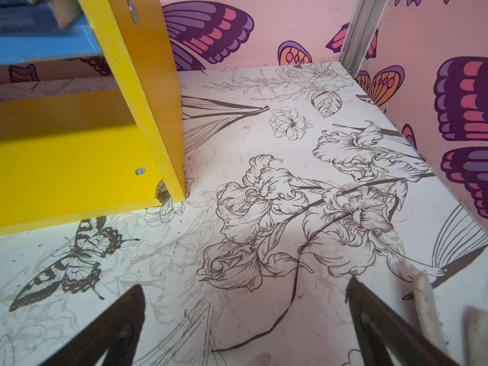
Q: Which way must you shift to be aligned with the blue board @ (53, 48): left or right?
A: Hmm, left.
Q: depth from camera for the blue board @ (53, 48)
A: The depth is 9.5cm.
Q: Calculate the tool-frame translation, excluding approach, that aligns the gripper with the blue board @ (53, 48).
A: The gripper should go 8.8cm left and 9.5cm up.
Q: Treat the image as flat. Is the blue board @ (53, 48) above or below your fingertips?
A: In the image, the blue board @ (53, 48) is above the fingertips.
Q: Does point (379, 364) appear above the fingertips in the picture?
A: No.
